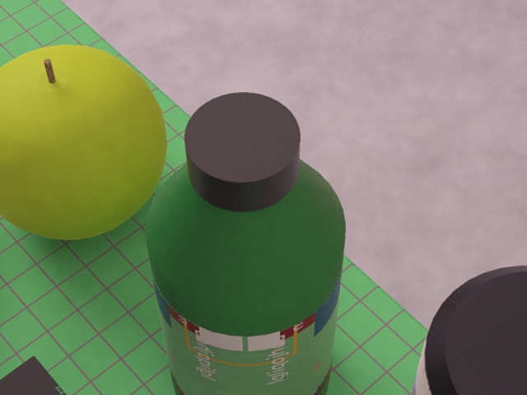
Prompt: camera to the spot at pixel (305, 263) distance pls
No need to be exact.
Response: 27 centimetres

Prompt: camera to the bottle at (246, 255) distance pls
No need to be exact.
Response: 26 centimetres

Prompt: camera to the spot at pixel (439, 346) distance pls
No need to be exact.
Response: 22 centimetres

